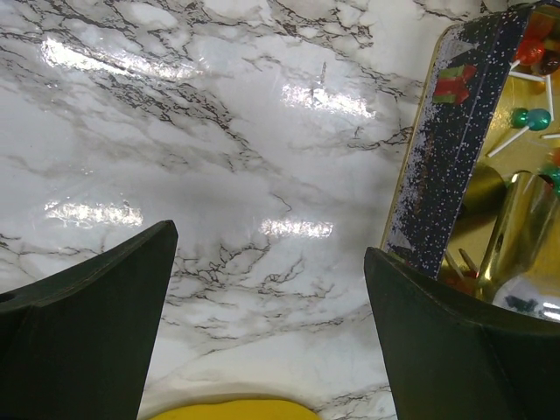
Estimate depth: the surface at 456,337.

7.3cm

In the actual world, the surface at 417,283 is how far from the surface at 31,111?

18.5cm

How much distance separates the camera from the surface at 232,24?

17.1cm

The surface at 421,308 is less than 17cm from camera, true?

yes

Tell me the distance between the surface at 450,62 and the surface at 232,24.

11.4cm

